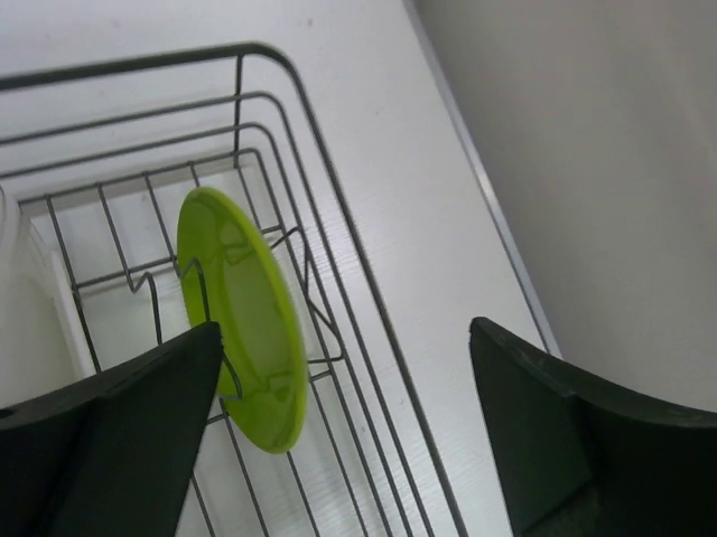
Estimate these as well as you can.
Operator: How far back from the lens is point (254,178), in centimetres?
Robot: roughly 34 centimetres
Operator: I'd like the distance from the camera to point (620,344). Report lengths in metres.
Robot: roughly 0.37 metres
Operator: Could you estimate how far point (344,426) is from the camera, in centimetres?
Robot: roughly 33 centimetres
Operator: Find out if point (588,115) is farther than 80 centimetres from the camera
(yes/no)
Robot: no
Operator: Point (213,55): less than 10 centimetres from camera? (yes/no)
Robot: no
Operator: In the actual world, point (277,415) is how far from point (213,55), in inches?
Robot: roughly 7 inches
